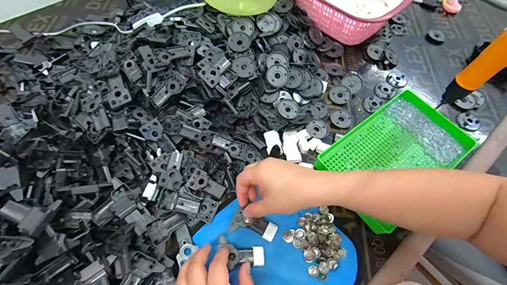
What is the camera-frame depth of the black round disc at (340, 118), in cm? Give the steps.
Edge pixels: (329, 118), (353, 118)
Actual size parallel to the image plane ≈ 4.5 cm
Apparent size = 353 - 329 = 24 px
Focal length ≈ 240 px
Depth = focal length × actual size / apparent size = 240 × 4.5 / 24 = 45.0 cm
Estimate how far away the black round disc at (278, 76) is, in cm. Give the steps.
Edge pixels: (277, 64), (277, 88)
Actual size parallel to the image plane ≈ 4.6 cm
Apparent size = 88 - 64 = 24 px
Depth = focal length × actual size / apparent size = 240 × 4.6 / 24 = 46.0 cm
